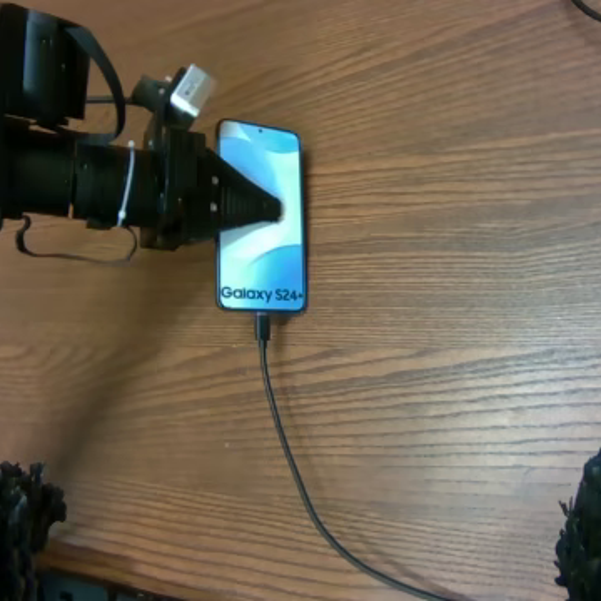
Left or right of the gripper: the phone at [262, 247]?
Left
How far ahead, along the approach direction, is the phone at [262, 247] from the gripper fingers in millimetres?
345 mm
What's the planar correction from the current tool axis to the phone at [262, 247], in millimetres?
43 mm to the left and 74 mm down
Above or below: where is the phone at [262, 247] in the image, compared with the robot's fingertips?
Above
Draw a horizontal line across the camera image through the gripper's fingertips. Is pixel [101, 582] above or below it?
Below
